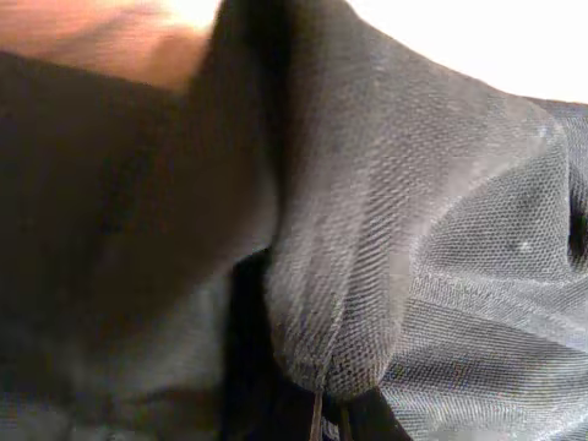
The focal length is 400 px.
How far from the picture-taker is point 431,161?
9.6 centimetres

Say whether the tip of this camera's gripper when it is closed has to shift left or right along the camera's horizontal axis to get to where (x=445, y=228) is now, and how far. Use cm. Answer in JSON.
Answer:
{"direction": "right", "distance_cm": 3.4}

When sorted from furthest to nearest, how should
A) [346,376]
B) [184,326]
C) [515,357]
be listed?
[515,357] → [184,326] → [346,376]

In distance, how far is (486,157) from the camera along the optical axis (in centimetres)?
10.5

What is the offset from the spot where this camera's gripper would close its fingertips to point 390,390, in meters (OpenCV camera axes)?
(0.023, 0.020, 0.029)

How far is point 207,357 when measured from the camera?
0.330ft

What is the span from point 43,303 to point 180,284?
28 mm

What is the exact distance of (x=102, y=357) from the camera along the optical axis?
0.313 ft

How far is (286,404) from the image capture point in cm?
6.4

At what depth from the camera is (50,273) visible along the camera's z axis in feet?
0.293

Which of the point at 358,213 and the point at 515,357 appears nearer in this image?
the point at 358,213

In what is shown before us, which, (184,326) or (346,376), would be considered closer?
(346,376)

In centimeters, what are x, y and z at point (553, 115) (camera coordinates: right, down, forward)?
(7.6, -3.1, 10.9)

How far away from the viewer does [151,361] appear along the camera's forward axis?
9.8cm

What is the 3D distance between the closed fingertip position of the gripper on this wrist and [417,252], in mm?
38

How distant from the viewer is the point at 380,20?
0.086m

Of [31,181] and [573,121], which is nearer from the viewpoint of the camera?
[31,181]

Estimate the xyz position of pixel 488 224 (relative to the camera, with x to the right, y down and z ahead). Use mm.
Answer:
(57, 1, 112)

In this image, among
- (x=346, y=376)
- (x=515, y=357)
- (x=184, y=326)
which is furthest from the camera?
(x=515, y=357)

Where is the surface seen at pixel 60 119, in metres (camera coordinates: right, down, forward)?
(-0.047, -0.020, 0.084)

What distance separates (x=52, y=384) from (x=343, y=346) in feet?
0.223

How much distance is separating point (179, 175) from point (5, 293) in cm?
4.4

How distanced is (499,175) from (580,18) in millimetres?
46

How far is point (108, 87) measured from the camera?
0.085 m

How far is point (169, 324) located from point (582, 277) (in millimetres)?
139

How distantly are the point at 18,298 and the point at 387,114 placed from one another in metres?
0.088

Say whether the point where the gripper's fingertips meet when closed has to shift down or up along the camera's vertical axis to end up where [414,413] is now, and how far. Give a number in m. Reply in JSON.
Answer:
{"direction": "down", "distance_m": 0.031}
